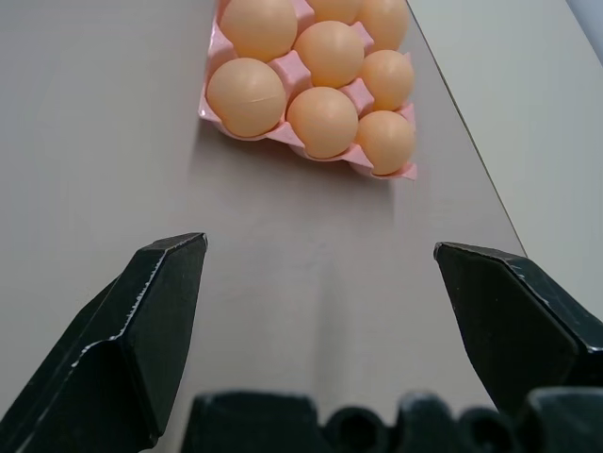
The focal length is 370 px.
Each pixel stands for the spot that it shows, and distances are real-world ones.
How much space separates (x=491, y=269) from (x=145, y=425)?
0.241ft

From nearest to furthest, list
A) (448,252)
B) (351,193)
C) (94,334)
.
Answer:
(94,334) < (448,252) < (351,193)

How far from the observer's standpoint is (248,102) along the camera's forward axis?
0.591ft

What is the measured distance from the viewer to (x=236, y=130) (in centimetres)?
18.9

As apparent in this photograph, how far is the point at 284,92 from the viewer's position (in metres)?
0.193

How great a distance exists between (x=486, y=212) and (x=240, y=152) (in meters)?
0.204

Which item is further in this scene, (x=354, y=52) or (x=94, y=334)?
(x=354, y=52)

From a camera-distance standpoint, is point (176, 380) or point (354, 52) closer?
point (176, 380)

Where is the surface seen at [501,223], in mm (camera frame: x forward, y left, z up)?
(301, -166, 2)

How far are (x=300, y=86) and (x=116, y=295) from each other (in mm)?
175

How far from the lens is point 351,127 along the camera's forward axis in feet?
0.663

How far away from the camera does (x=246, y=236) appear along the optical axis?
0.634ft

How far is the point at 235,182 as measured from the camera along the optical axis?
203mm

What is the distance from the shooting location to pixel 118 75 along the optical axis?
7.67 inches

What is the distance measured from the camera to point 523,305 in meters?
0.067

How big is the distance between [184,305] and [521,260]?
0.235 feet

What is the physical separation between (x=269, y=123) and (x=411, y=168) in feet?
0.312

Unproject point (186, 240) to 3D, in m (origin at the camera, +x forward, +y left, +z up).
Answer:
(0.090, 0.027, -0.003)

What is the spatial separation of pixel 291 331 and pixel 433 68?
0.271 metres

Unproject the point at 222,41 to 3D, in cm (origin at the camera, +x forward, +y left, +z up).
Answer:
(19.3, 3.9, 9.6)

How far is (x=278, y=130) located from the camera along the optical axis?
0.193m

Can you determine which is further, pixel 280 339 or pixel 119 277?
pixel 280 339

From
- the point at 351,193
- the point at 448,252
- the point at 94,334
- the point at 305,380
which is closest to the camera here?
the point at 94,334
